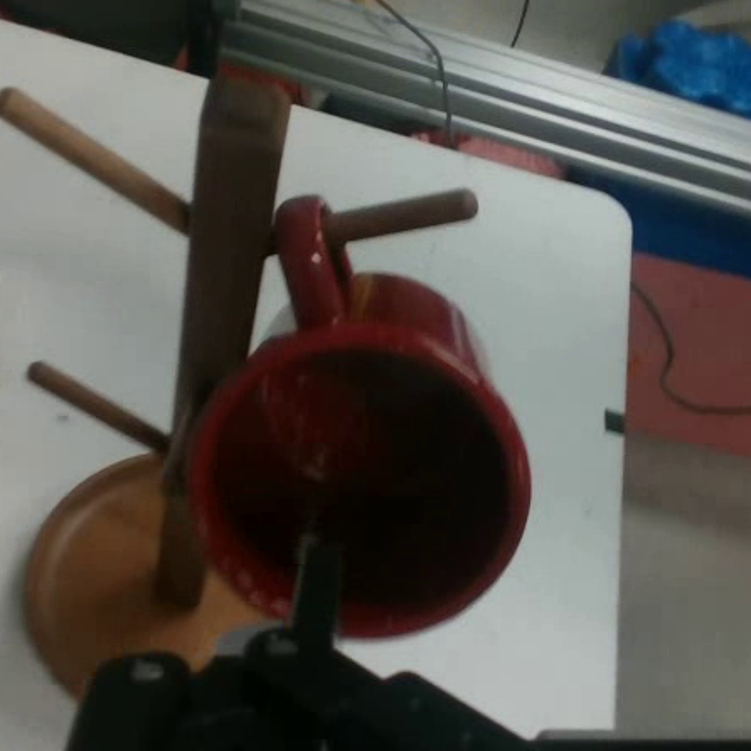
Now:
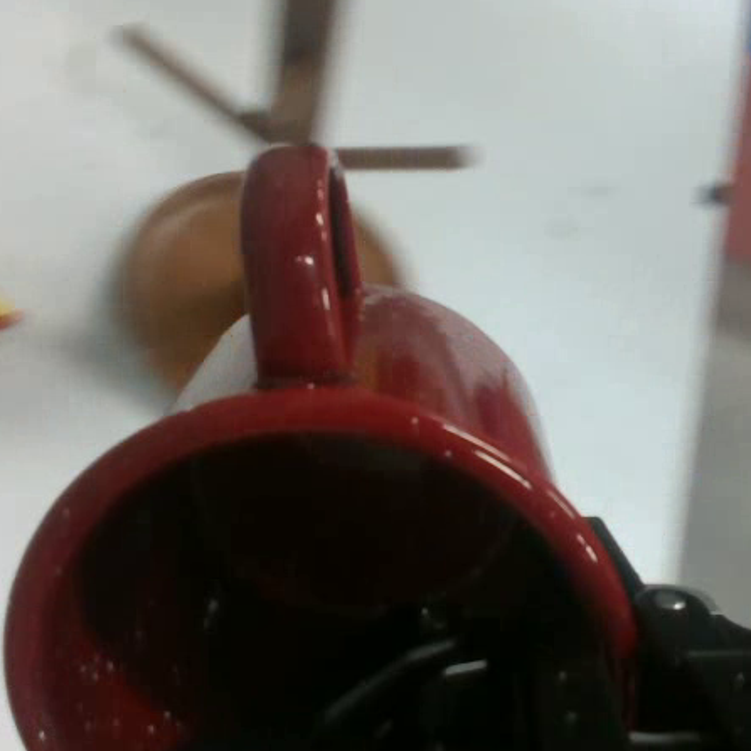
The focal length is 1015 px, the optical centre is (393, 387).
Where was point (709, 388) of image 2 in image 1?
[640, 570]
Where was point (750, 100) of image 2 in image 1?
[643, 295]
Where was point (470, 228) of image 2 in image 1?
hidden
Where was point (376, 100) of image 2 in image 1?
hidden
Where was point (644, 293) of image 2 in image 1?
[562, 535]
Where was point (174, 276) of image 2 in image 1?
[84, 573]
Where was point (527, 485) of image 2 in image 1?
moved
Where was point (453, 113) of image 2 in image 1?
hidden
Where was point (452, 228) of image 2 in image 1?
hidden
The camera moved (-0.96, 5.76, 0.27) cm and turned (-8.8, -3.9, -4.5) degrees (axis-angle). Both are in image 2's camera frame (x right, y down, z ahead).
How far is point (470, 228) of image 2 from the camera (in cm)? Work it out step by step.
Match in image 1: hidden, so can't triangulate
Estimated depth ≈ 57.0 cm
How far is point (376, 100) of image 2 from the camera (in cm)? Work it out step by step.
Match in image 1: hidden, so can't triangulate
Estimated depth ≈ 59.6 cm
